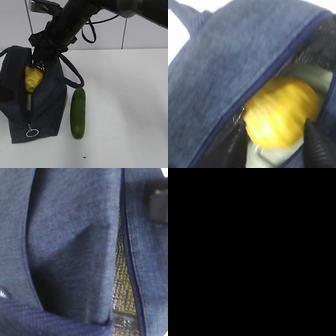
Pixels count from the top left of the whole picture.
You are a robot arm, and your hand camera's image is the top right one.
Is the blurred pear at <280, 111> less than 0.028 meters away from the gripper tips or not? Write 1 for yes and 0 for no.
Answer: 1
